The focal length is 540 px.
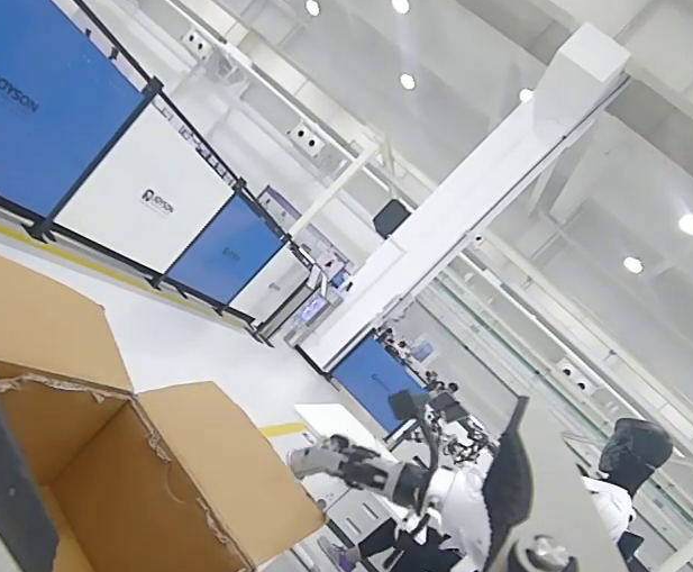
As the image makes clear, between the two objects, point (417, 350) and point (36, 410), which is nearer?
point (36, 410)

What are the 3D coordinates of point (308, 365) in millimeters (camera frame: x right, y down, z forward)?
(-540, 1180, 8011)

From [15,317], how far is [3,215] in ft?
10.07

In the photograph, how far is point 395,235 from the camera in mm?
8447

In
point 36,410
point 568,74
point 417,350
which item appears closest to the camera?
point 36,410

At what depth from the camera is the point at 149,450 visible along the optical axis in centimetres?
51.7

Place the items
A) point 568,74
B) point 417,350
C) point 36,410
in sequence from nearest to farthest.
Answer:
point 36,410 < point 568,74 < point 417,350

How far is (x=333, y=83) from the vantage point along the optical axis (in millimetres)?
10019

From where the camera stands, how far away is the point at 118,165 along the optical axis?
3350 millimetres

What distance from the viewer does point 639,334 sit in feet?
32.48

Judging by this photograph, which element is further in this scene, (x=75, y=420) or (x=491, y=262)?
(x=491, y=262)

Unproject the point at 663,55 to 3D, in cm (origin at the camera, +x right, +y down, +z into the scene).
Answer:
(399.0, -290.2, 783.0)

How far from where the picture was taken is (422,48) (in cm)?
970.1

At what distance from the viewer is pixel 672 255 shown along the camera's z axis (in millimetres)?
9199

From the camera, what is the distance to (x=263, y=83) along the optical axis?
9.38 meters

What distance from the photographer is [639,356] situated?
9.83m

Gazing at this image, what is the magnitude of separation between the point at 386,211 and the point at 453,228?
1.14 meters

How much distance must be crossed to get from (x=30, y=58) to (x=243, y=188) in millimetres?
2306

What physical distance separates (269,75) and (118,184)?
694.5 centimetres

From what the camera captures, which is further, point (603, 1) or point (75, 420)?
point (603, 1)

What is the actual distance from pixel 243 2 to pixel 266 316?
605.7cm

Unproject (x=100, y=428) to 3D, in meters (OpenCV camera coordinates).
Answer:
(-0.265, 0.152, 0.538)

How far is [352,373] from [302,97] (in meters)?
4.92
